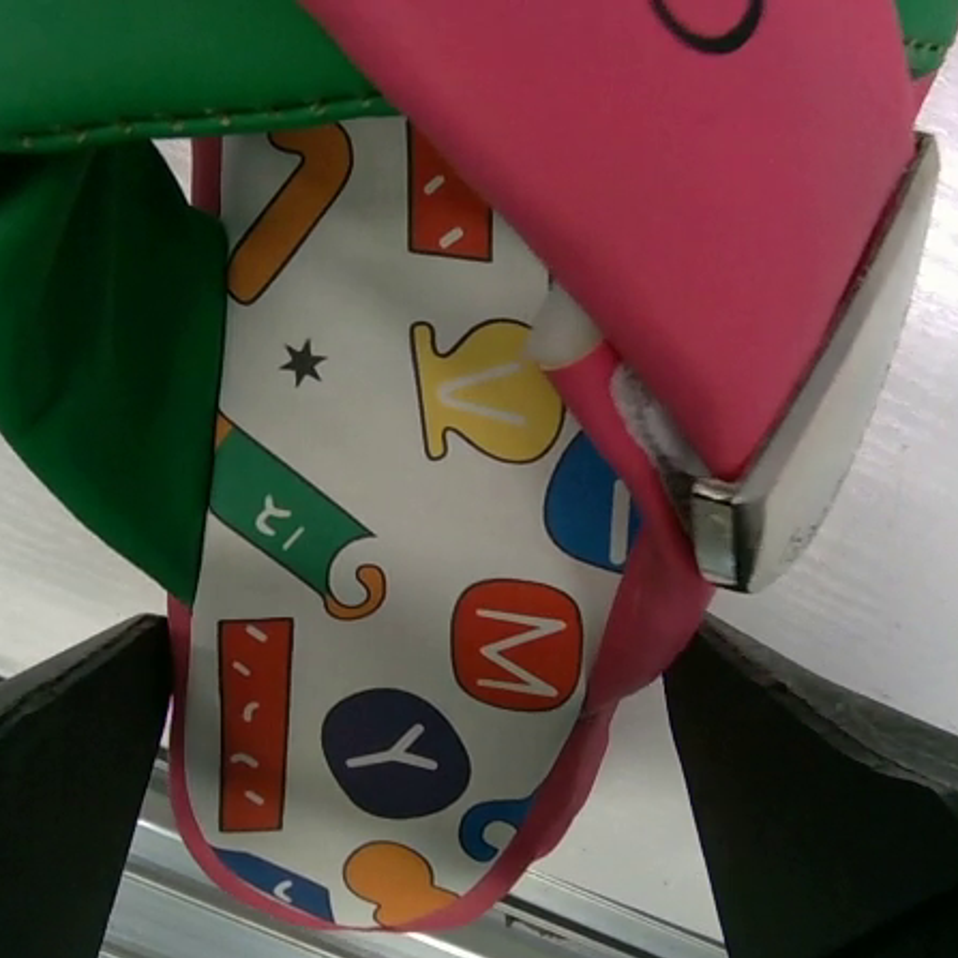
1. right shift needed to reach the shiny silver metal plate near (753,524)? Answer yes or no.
yes
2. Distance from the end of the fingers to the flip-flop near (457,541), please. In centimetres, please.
2.9
